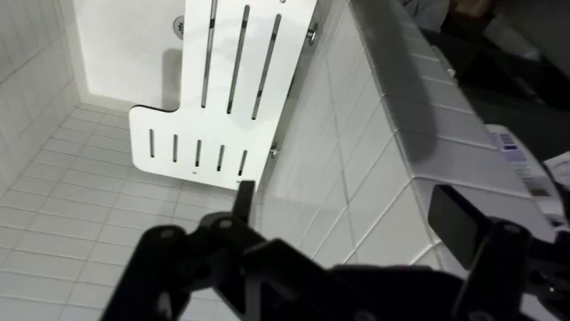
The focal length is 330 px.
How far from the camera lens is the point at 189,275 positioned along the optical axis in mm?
112

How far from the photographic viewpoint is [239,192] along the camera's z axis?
0.449 ft

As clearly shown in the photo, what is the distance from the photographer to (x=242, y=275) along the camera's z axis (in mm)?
101

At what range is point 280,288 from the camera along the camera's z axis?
83 mm

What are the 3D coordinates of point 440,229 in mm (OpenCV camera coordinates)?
(72, 32, 152)

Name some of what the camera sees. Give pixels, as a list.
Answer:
- tiled wall (378, 191)

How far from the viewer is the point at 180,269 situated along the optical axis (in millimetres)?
105

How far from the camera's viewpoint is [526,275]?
8.8cm

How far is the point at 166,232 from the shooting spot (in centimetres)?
10.7

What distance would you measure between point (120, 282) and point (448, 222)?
129mm

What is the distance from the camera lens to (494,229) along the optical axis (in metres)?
0.115

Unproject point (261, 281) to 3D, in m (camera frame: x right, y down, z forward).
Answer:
(-0.007, 0.034, 0.093)
